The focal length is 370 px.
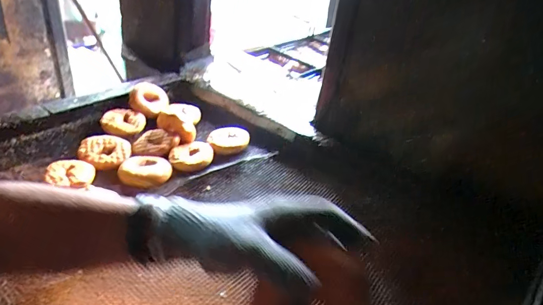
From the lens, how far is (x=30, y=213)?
31.7cm

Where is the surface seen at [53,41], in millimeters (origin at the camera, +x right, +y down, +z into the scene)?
(-1209, -619, 2040)

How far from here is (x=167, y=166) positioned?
849 mm

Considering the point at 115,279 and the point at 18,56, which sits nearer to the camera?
the point at 115,279

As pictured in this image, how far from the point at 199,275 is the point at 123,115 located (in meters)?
0.493

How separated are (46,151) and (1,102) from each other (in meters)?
1.445

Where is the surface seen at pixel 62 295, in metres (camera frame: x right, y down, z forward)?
(-0.368, 0.251, 0.646)

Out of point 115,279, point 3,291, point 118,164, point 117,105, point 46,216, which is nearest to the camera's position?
point 46,216

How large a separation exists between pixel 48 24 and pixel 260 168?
68.69 inches

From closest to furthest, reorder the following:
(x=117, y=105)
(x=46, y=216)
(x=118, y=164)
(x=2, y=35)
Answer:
(x=46, y=216)
(x=118, y=164)
(x=117, y=105)
(x=2, y=35)

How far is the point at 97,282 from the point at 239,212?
515 millimetres

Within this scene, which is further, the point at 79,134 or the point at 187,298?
the point at 79,134

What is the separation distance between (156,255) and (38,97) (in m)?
2.181

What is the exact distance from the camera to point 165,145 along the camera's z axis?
88.7cm

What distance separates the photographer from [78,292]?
2.179 feet

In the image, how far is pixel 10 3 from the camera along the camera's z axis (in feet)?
5.968

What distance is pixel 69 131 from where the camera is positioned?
89.2 cm

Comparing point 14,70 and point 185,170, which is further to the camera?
point 14,70

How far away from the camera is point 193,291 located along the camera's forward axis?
28.74 inches

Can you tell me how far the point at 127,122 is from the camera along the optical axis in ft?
3.199

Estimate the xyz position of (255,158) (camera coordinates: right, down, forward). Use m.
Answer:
(-0.039, 0.015, 0.878)

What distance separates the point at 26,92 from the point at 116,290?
177.7 centimetres

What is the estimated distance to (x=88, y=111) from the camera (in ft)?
3.084
